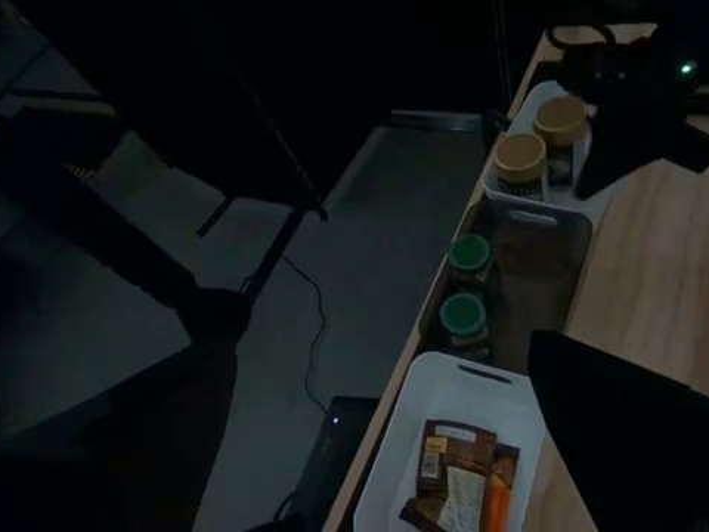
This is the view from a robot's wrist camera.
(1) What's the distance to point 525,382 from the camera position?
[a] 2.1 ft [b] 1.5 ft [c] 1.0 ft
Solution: b
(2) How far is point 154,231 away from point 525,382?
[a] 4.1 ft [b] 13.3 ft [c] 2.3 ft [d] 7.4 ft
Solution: d
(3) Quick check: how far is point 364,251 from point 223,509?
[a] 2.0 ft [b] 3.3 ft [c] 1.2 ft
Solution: b
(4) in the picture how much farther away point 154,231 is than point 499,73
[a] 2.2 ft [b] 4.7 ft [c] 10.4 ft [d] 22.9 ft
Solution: a
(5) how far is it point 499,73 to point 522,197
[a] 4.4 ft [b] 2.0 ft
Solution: a
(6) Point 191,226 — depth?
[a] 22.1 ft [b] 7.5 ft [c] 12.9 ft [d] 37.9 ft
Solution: b
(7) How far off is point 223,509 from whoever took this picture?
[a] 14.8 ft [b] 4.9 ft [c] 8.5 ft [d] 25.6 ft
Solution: b
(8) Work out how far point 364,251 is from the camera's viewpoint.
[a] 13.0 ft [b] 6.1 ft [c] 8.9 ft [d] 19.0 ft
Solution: b
